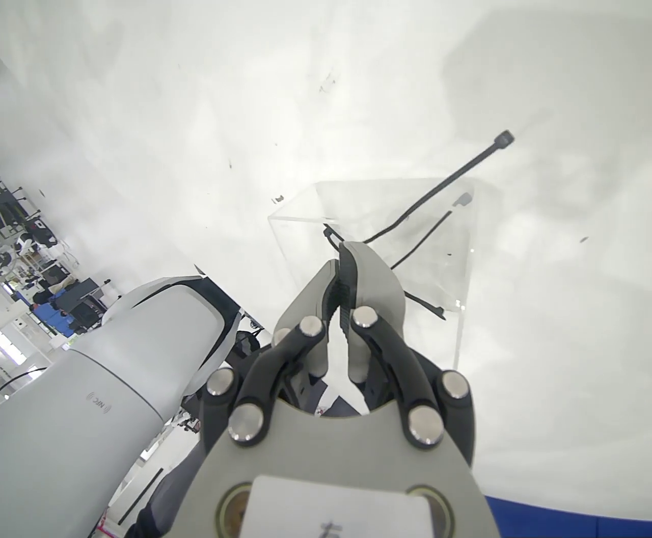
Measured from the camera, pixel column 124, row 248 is 93.4in away.
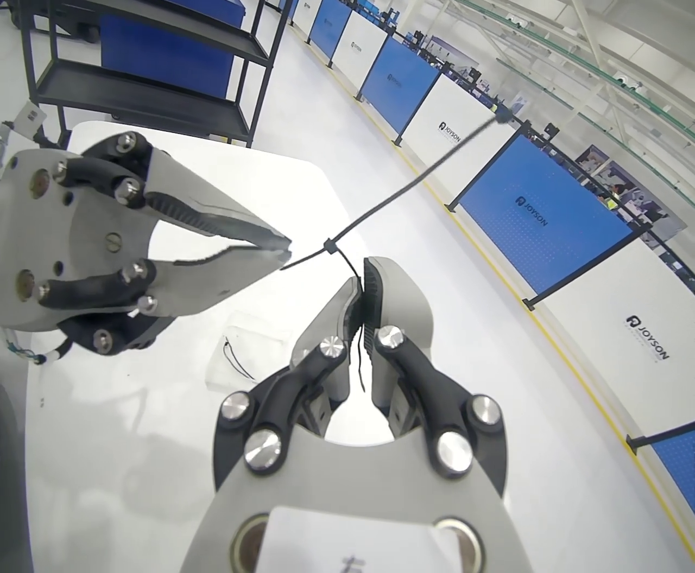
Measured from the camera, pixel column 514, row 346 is 83.5in away.
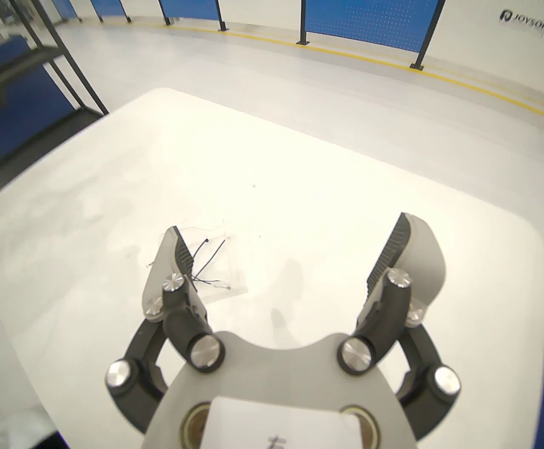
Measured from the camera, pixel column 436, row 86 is 75.3in away.
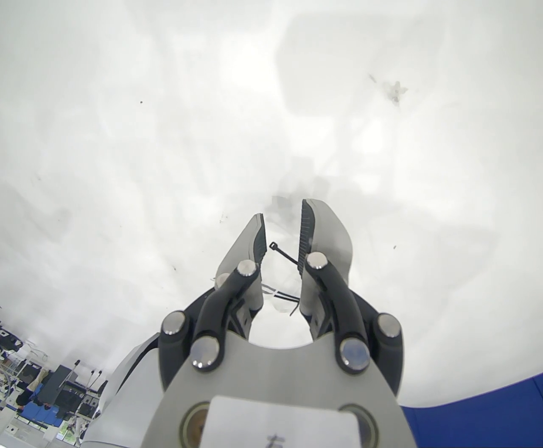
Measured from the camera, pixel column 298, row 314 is 8.6in away.
